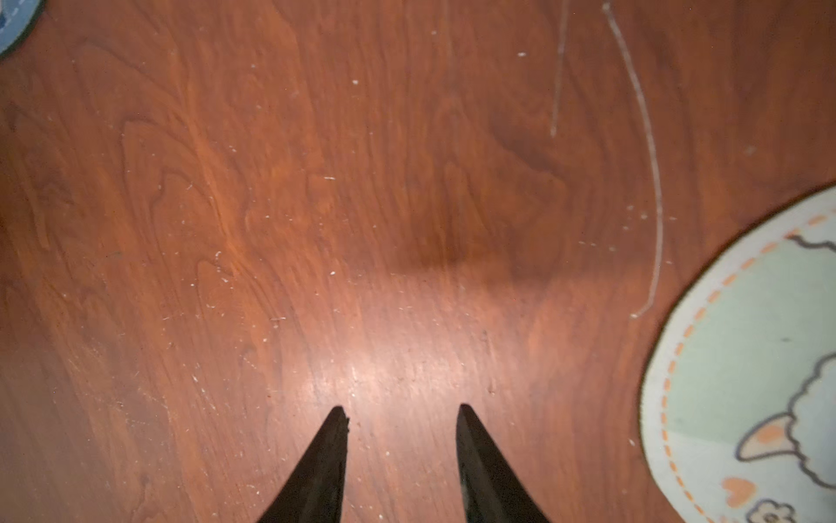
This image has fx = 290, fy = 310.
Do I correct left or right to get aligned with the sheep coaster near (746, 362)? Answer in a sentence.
For alignment with the sheep coaster near (746, 362), the direction of travel is right.
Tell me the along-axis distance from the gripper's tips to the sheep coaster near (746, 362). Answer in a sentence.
Only counting the approach direction, the sheep coaster near (746, 362) is forward of the fingertip plane by 0.029 metres.
